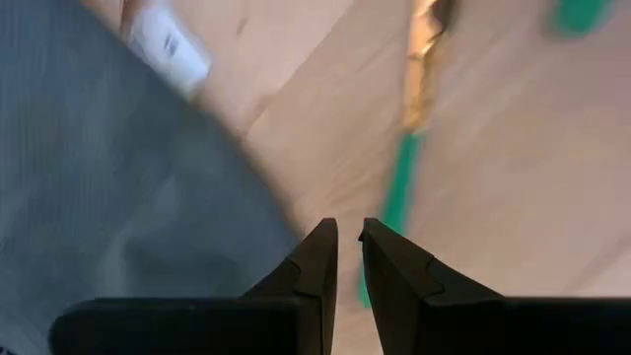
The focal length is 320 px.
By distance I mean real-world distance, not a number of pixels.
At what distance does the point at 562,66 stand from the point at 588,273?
4.45 inches

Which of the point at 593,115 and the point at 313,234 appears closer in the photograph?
the point at 313,234

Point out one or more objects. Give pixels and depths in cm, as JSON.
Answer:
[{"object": "teal handle", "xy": [396, 202], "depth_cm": 17.9}]

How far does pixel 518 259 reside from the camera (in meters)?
0.18

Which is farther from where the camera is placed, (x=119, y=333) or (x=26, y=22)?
(x=26, y=22)

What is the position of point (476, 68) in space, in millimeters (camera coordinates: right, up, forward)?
(82, 58, 164)

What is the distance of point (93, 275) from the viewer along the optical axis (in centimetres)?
20.0

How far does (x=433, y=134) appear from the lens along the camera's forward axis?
17.2 centimetres

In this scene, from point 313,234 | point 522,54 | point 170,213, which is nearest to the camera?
point 313,234

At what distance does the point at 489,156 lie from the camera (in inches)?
6.72

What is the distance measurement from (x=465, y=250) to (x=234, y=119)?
0.15 metres

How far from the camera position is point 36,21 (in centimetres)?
17.8

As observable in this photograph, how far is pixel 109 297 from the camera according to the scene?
0.20 meters

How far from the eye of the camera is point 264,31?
0.17m

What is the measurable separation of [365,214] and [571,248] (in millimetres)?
114

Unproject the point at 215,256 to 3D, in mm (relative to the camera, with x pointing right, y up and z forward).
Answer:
(-59, -44, 182)

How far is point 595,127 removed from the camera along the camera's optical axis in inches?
6.43

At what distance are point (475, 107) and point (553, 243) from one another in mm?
87
